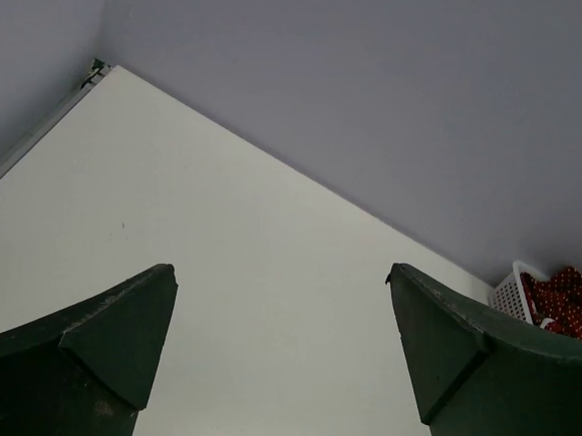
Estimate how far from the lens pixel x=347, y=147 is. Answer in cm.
The camera is 73.7 centimetres from pixel x=347, y=147.
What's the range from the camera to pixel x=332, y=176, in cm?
79.3 centimetres or so.
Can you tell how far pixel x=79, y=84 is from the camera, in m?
Roughly 0.680 metres from the viewpoint.
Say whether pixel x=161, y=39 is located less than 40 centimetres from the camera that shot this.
no
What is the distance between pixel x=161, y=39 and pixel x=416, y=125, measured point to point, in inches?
Best guess: 17.8 inches.
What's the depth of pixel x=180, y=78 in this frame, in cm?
It's about 69.8 centimetres away.
